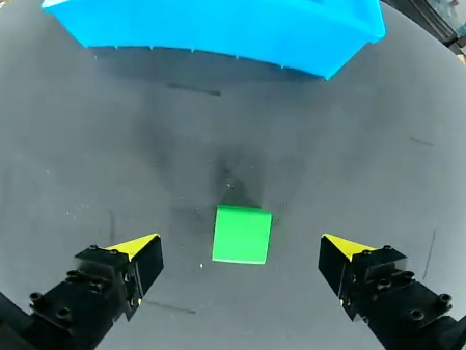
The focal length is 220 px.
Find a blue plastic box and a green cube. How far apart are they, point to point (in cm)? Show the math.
Blue plastic box: at (221, 27), depth ≈ 11.6 cm
Green cube: at (243, 234), depth ≈ 10.8 cm
Offset in the image plane ≈ 12.0 cm
Depth offset = 11.6 − 10.8 = 0.8 cm
Distance = √(offset in the image plane² + depth offset²) = √(12.0² + 0.8²) = 12.0 cm
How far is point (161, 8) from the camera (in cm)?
9.7
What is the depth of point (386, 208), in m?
0.149
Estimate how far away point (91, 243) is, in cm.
12.1
